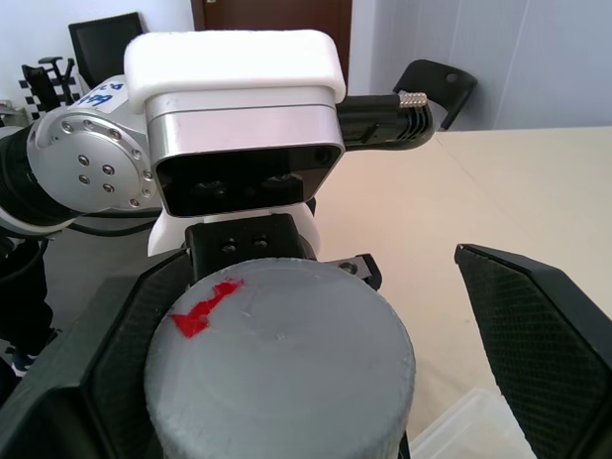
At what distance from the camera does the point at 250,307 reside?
75 mm

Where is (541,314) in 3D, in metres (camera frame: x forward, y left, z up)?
(0.069, -0.041, -0.015)

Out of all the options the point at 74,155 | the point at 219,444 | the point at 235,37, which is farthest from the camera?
the point at 74,155

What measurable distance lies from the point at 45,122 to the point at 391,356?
19.2cm

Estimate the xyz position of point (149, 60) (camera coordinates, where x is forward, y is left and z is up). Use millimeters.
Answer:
(76, 31, 33)

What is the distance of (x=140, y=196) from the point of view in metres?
0.20

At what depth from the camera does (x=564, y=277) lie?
2.89 inches

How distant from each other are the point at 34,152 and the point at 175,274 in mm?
154

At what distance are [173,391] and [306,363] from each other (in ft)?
0.07

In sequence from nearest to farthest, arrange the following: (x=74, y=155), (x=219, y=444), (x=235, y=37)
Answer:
1. (x=219, y=444)
2. (x=235, y=37)
3. (x=74, y=155)

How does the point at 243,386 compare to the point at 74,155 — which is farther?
the point at 74,155

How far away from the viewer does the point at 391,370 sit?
65 mm

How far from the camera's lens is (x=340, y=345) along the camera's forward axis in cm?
6.9

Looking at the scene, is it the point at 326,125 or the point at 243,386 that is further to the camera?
the point at 326,125

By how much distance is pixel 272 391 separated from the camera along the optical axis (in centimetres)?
6.2

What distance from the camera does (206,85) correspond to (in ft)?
0.25

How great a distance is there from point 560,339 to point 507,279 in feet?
0.06

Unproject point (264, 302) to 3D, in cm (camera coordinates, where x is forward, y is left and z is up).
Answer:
(7.6, 0.8, -1.4)

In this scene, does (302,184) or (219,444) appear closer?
(219,444)

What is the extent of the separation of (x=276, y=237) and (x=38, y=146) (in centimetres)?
14.4

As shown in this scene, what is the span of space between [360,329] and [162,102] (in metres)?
0.06

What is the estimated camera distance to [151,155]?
80 mm

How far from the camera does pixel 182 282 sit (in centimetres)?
8.8
